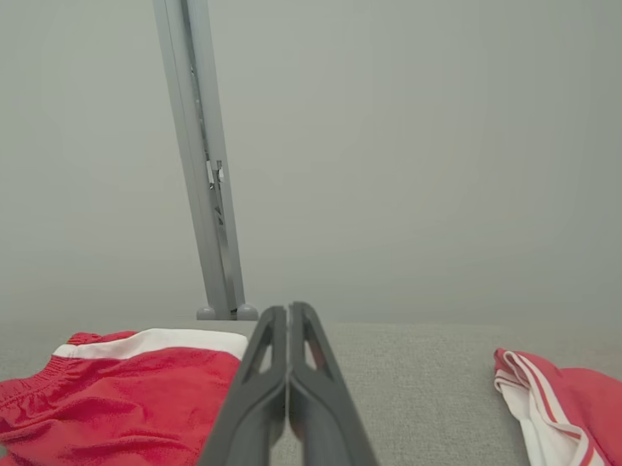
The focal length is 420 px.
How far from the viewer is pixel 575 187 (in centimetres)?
62.4

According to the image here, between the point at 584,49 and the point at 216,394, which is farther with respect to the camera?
the point at 584,49

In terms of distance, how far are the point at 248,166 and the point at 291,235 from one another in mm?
132

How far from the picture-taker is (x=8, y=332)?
45.6 centimetres

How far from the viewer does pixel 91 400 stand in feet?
0.86

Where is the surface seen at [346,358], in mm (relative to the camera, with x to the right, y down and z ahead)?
(32, 113, 369)

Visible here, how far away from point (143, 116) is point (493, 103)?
52.1 cm

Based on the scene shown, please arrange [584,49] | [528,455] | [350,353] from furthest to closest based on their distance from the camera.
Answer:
[584,49] > [350,353] > [528,455]

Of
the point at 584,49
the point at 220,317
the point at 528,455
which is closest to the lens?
the point at 528,455

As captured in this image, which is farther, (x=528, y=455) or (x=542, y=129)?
(x=542, y=129)

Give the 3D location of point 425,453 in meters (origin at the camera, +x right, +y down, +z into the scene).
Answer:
(0.073, 0.141, 0.257)

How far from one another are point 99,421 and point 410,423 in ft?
0.70

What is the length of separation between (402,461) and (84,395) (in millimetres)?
214

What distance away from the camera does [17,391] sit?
0.26m

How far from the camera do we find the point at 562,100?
598 millimetres

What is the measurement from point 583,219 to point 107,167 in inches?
29.49

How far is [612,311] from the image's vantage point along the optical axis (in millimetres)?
662

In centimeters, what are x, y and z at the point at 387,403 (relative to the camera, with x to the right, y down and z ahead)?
(5.7, 12.8, 30.5)

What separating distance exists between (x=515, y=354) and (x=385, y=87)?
1.431 feet

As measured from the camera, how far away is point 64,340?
42.5 cm

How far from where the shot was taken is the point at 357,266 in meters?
0.70

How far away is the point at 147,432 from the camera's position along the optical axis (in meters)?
0.24
